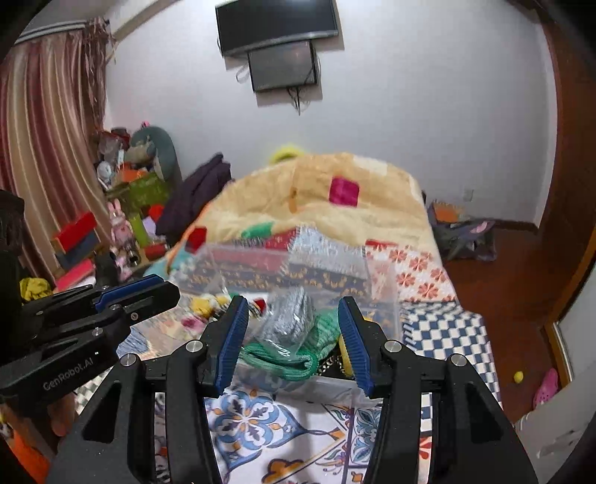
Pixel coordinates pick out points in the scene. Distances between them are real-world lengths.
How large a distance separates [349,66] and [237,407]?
1526mm

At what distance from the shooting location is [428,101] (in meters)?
1.002

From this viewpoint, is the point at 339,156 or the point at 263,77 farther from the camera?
the point at 263,77

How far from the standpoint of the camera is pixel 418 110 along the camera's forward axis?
1.060 meters

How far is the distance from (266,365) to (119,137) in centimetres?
213.4

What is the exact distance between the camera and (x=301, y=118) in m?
1.277

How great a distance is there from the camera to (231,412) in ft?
0.616

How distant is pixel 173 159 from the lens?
5.008 ft

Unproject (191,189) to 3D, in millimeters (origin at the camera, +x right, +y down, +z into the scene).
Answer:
(-388, -223, 818)

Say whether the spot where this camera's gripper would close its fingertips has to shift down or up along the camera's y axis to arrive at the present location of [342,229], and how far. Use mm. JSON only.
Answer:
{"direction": "up", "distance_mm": 79}

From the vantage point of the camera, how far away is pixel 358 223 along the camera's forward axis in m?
0.563

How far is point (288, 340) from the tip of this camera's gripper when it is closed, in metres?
0.048

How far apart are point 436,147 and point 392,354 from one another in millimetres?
1557

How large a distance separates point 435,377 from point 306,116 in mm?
1477

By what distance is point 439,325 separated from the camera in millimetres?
250

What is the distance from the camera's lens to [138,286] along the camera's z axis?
14.2 cm

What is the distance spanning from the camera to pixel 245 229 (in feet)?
2.024

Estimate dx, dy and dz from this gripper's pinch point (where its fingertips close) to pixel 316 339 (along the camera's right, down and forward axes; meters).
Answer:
(0.020, 0.042, 0.054)

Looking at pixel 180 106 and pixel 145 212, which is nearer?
pixel 145 212

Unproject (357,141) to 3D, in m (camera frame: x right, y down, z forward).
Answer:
(0.414, -0.656, 1.284)

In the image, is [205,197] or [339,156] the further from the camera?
[205,197]

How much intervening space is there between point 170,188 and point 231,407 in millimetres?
1787

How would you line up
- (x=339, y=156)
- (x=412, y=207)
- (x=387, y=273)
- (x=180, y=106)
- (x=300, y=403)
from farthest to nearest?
1. (x=180, y=106)
2. (x=339, y=156)
3. (x=412, y=207)
4. (x=387, y=273)
5. (x=300, y=403)

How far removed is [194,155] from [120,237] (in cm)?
91.3

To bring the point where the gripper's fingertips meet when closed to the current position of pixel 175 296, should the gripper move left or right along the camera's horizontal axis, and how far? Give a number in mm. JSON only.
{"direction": "left", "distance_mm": 80}

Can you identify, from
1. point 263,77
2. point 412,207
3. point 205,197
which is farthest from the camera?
point 263,77

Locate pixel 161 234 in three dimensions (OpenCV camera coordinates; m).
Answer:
(-0.514, -0.049, 0.814)
